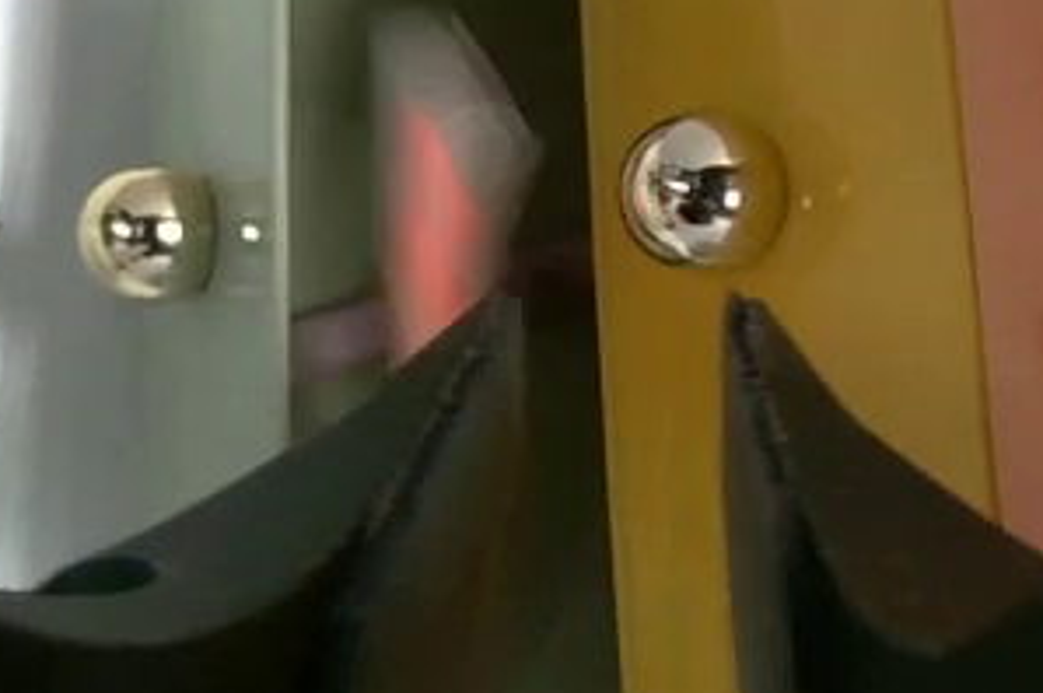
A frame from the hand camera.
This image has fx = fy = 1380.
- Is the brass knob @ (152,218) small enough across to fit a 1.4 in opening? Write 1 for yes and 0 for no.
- 1
